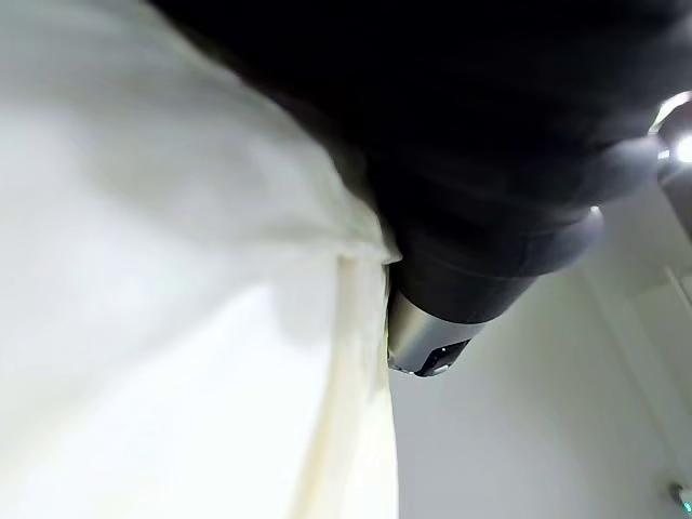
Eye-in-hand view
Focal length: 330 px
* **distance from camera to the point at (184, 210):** 3 inches.
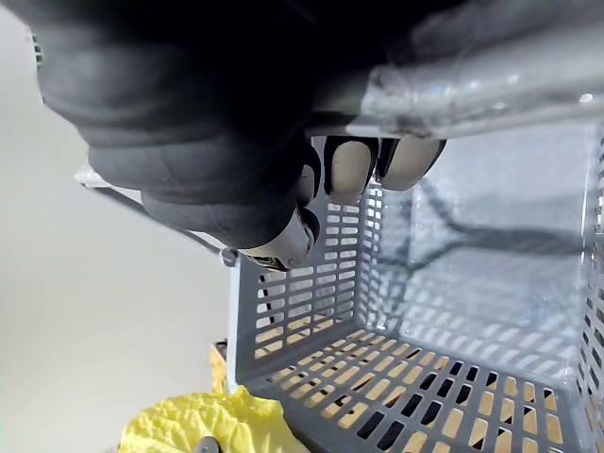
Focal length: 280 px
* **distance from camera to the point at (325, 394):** 10 inches.
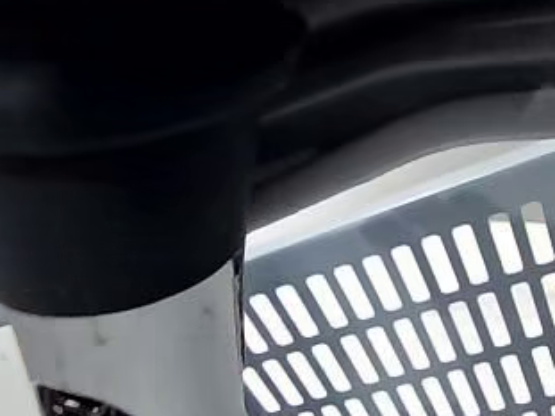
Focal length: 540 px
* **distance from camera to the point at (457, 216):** 10 inches.
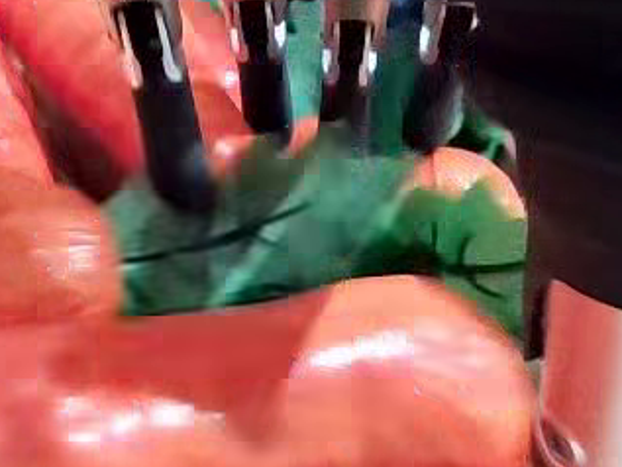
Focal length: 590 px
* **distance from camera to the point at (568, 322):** 3 inches.
